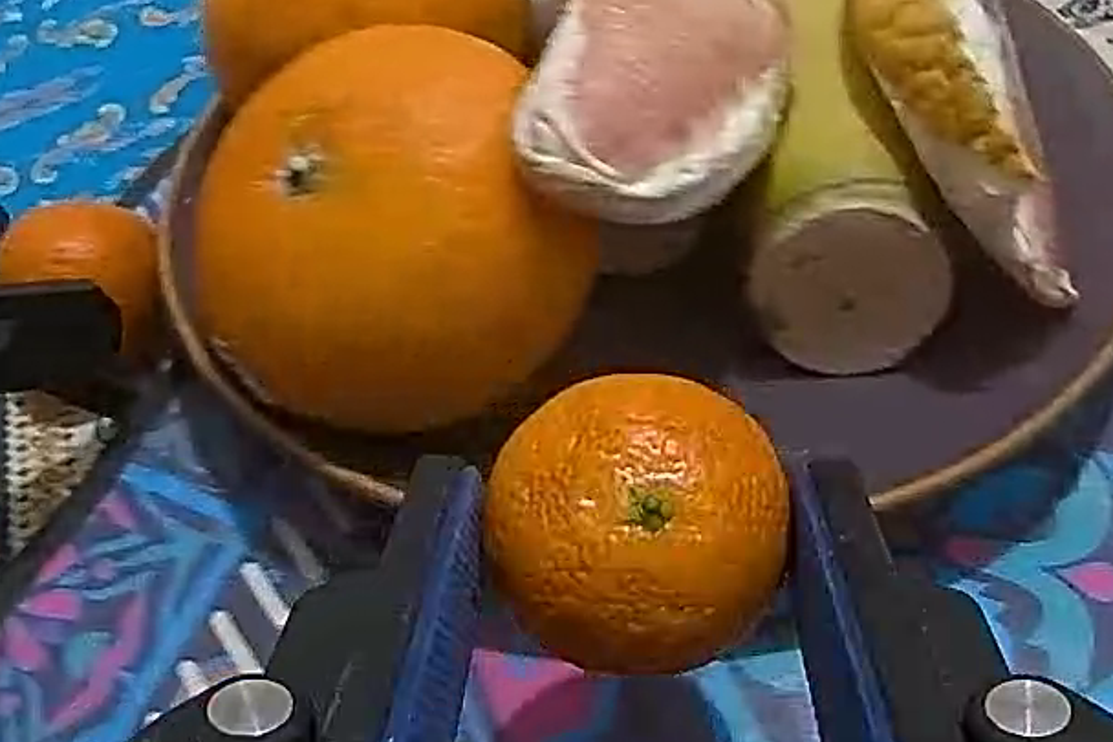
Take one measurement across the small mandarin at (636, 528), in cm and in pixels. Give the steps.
Real size ≈ 3.2 cm
Opposite edges: (636, 374), (636, 676)
Apparent size = 676 − 374 = 302 px
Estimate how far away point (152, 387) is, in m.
0.202
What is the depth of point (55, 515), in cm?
17.9
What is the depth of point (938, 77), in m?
0.167
